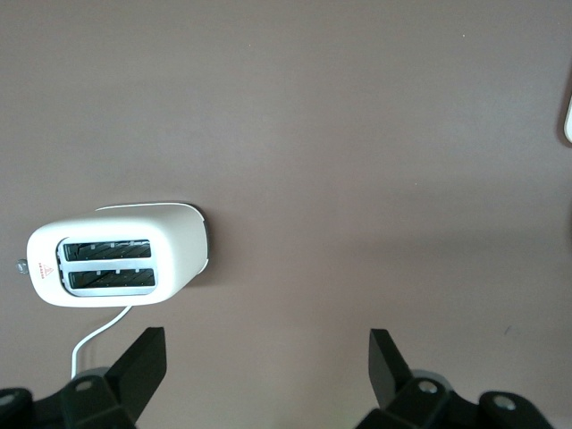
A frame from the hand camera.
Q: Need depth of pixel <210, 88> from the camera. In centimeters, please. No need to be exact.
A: 58 cm
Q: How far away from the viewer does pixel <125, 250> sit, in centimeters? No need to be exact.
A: 53 cm
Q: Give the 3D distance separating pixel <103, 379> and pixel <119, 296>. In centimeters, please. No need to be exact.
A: 43 cm
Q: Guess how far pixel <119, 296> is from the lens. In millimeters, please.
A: 491 mm
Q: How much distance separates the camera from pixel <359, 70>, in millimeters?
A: 563 mm
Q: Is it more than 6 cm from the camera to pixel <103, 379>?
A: Yes
